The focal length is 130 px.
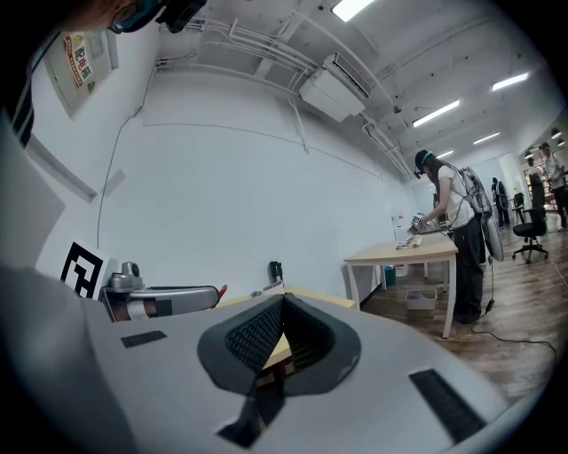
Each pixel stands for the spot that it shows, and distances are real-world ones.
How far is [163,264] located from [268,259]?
673 millimetres

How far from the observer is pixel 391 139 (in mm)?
2589

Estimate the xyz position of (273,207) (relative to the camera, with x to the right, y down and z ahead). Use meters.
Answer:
(-0.091, -0.172, 1.062)

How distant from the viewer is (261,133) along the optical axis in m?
1.147

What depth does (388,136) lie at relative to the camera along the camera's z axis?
7.314ft

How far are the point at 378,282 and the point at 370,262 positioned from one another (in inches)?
44.53

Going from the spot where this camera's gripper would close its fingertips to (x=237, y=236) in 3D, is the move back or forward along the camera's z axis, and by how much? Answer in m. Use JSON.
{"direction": "forward", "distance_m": 0.762}

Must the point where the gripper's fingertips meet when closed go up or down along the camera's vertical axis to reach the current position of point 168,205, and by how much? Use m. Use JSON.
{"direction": "up", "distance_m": 0.197}

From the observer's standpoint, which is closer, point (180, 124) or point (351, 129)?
point (180, 124)

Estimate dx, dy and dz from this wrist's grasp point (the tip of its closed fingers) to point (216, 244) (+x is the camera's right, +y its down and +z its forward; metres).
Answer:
(-0.422, 0.047, 0.684)

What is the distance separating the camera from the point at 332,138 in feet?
6.247

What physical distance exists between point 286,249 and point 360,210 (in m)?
1.420

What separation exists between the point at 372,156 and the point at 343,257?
3.174 meters

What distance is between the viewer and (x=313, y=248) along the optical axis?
119.0 cm

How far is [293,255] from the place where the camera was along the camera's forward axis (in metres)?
1.066

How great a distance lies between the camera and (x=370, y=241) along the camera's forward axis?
5.950 ft

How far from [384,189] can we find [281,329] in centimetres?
377.2

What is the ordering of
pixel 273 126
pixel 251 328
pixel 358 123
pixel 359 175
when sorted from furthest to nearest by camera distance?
pixel 358 123
pixel 359 175
pixel 273 126
pixel 251 328

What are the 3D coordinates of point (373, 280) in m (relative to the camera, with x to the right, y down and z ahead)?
(1.291, 0.766, 1.694)

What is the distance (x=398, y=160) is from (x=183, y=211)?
4917 mm

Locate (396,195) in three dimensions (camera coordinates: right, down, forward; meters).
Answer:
(3.426, -1.020, 3.391)

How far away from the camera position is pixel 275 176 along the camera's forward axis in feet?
3.721

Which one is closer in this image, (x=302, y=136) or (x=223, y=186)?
(x=223, y=186)

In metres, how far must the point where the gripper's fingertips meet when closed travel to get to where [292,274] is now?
0.974

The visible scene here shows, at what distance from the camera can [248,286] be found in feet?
2.738

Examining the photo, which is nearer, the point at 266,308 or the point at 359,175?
the point at 266,308

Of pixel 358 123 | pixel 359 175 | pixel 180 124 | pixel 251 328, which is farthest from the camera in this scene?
pixel 358 123
